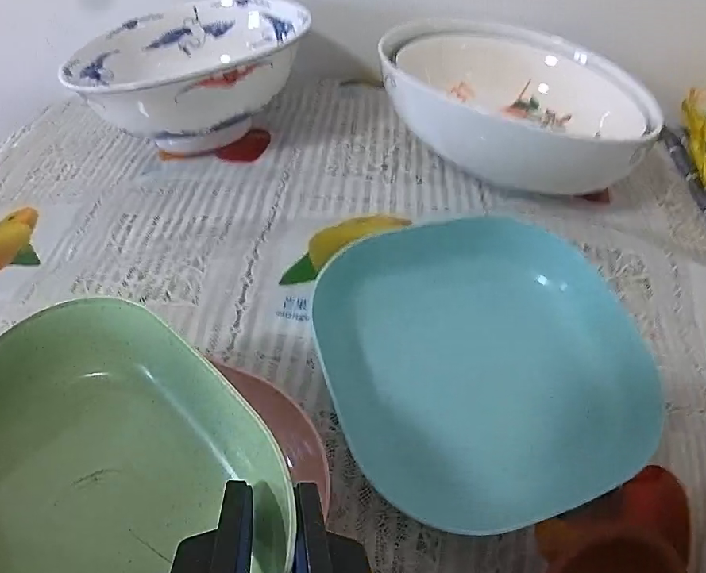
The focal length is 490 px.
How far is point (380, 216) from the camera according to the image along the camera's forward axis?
281 mm

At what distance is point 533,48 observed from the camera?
358 mm

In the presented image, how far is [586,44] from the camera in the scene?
37.1 centimetres

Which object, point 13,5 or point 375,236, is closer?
point 375,236

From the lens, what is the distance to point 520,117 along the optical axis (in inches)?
13.92

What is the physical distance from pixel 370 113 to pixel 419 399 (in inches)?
9.89

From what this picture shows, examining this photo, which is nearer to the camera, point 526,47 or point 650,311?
point 650,311

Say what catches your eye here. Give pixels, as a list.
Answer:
- pink plate [301,444]

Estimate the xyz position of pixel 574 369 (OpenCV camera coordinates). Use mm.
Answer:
(104, 34, 210)

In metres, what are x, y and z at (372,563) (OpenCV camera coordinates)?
(0.010, 0.100, 0.158)

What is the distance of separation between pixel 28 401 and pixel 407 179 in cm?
24.9

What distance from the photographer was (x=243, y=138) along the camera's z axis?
34.7 centimetres

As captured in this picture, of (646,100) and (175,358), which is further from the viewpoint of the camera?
(646,100)

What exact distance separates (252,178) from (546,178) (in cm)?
18.2

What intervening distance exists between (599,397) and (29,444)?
0.232m

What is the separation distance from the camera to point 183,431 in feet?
0.456

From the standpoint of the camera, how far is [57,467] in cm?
13.2

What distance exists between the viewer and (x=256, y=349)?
0.721ft
